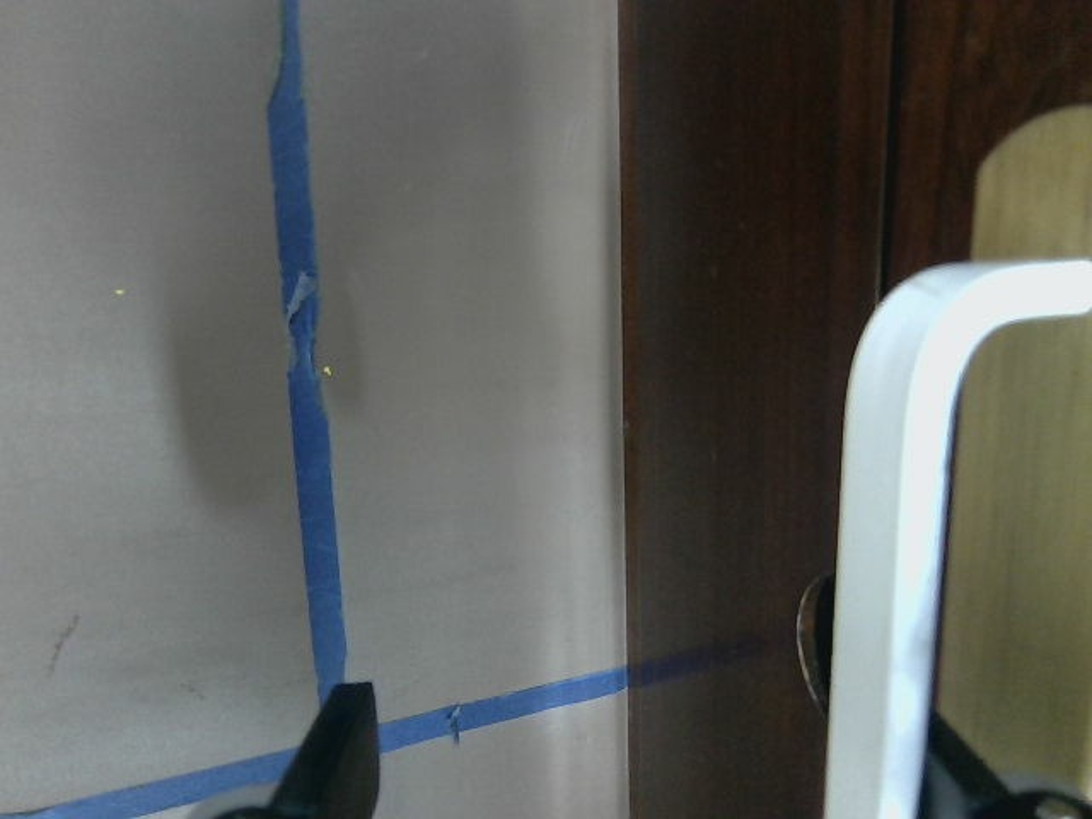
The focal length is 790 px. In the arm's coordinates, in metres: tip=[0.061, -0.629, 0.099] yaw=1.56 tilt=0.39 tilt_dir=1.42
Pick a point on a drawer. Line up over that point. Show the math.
Drawer: at (929, 120)
Going straight down, the gripper lands at: (468, 542)
Offset right in the image ~ 0.055 m
Offset up in the image ~ 0.111 m
Image right, in the arm's axes = (cos(yaw), sin(yaw)) = (cos(1.56), sin(1.56)) = (0.011, 1.000)
Image up, in the arm's axes = (-sin(yaw), cos(yaw)) = (-1.000, 0.011)
Move = offset right * image right + offset up * image up = 0.055 * (0.011, 1.000) + 0.111 * (-1.000, 0.011) = (-0.110, 0.056) m
Target = tip + move = (0.061, -0.629) + (-0.110, 0.056) = (-0.049, -0.573) m
Distance to move = sqrt((-0.110)**2 + 0.056**2) = 0.123 m
Already lined up (within 0.02 m)? 0.123 >= 0.02, so no
